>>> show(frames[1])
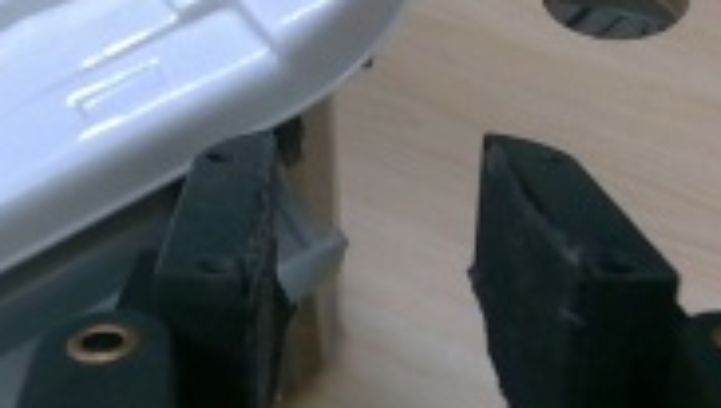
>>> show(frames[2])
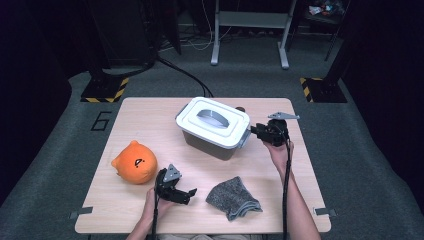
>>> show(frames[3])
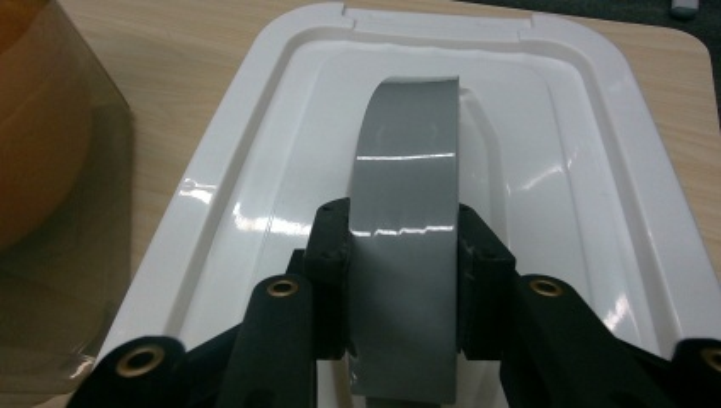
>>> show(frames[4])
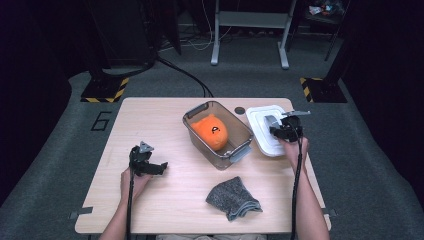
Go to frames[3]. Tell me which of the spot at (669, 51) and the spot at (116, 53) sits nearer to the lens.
the spot at (669, 51)
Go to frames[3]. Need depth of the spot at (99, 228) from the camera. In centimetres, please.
20.7 cm
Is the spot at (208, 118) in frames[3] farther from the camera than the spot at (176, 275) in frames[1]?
yep
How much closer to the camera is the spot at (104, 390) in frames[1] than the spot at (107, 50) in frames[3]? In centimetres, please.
23.8 cm
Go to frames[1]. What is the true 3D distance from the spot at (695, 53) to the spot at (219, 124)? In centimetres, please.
21.0 cm
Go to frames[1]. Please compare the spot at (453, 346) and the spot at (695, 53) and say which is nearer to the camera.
the spot at (453, 346)
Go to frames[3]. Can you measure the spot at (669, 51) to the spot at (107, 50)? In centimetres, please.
42.2 cm
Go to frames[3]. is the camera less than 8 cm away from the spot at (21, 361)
nope
